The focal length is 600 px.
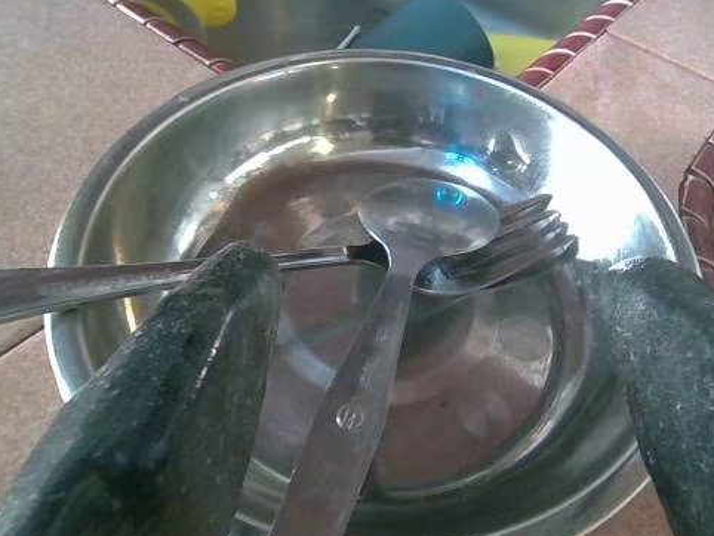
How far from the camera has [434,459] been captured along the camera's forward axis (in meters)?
0.142

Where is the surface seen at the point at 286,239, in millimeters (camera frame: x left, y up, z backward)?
(20, 9, -174)

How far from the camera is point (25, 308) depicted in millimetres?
120

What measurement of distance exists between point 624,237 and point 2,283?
142 millimetres

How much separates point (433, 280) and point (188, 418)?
0.104 meters

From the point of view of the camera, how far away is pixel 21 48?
0.229 m

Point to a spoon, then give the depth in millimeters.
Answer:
(385, 322), 142 millimeters

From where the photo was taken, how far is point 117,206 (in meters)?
0.147

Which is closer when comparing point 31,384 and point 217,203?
point 31,384

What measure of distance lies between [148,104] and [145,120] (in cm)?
6.1

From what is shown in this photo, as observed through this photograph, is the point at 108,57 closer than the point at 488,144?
No

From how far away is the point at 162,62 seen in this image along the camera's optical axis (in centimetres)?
22.7

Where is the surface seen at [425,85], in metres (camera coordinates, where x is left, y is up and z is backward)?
(-0.021, 0.056, -0.179)

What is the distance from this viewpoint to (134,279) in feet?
0.437

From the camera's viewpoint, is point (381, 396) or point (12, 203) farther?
point (12, 203)

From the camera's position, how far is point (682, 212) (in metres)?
0.190

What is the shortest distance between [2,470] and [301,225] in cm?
9.1

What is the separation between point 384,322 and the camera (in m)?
0.141

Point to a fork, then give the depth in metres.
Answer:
(508, 252), 0.159 metres
